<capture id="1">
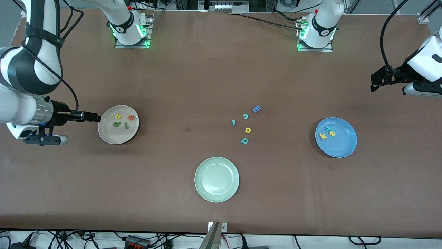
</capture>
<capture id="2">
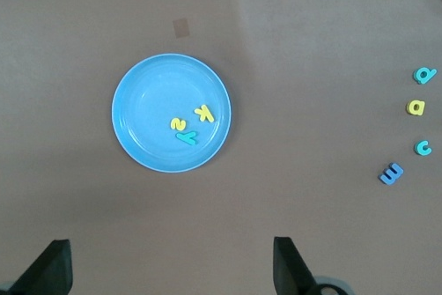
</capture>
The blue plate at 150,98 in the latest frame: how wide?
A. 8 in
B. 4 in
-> A.
